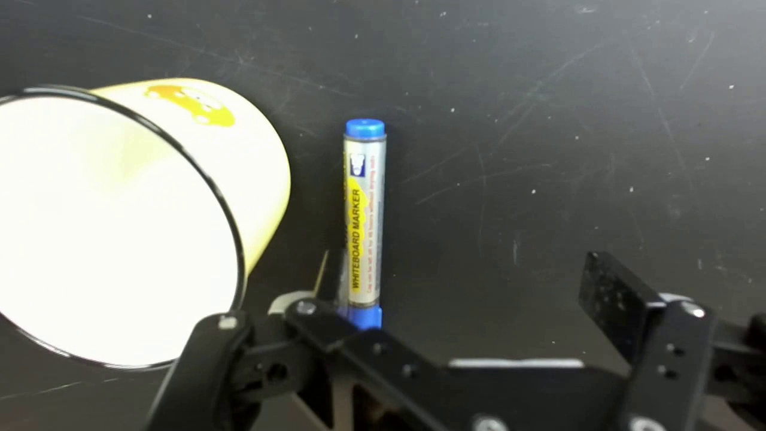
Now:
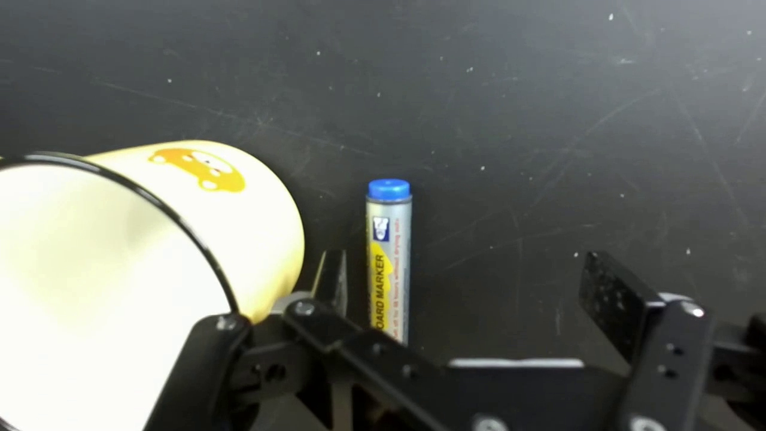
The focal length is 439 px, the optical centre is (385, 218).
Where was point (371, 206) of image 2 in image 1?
[348, 143]
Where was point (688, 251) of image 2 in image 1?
[631, 189]
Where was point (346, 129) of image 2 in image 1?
[325, 69]
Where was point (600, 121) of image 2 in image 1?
[561, 68]
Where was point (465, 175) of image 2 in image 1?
[437, 116]
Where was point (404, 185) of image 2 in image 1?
[380, 125]
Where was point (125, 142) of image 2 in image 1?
[109, 77]
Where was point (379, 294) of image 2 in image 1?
[355, 225]
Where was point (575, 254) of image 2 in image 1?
[533, 191]
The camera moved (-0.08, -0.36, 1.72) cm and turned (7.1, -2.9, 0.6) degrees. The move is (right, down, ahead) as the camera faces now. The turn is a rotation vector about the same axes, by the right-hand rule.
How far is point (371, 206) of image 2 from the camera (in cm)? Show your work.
Match in image 1: (348, 143)
Lens distortion: small
Corrected for the turn = (348, 143) rotated by (-7.1, 2.9, -0.6) degrees = (370, 199)
Shift in y = 199 - 206 = -7 px, too small to triangulate
Estimated depth ≈ 17.6 cm
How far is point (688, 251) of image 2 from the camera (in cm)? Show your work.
Match in image 1: (631, 189)
Lens distortion: small
Corrected for the turn = (631, 189) rotated by (-7.1, 2.9, -0.6) degrees = (661, 241)
Shift in x = 661 - 688 = -27 px
Pixels from centre = 661 - 385 = 276 px
Depth = (focal length · move right - pixels from centre · move ahead) / shift = (439 · (-0.08) - 276 · 1.72) / (-27) = (-35.12 - 474.72) / (-27) = -509.84 / (-27) = 18.9 cm
